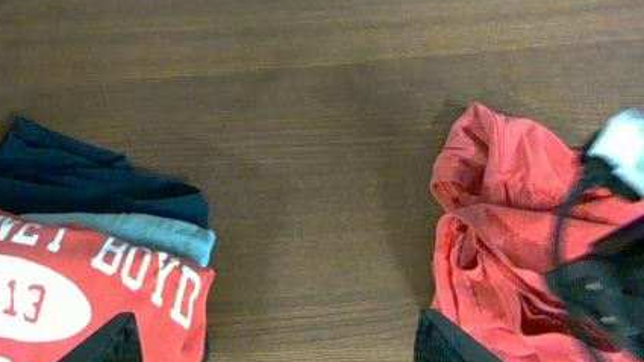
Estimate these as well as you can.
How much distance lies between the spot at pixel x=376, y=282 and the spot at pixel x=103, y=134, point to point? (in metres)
0.317 metres.
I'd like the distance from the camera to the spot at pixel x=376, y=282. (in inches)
18.5 inches.
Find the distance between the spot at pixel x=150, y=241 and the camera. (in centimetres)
40.2 centimetres.
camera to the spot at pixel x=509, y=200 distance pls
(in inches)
18.6 inches.
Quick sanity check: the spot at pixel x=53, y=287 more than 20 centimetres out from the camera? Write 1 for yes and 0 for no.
1
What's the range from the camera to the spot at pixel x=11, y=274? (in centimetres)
34.8 centimetres.
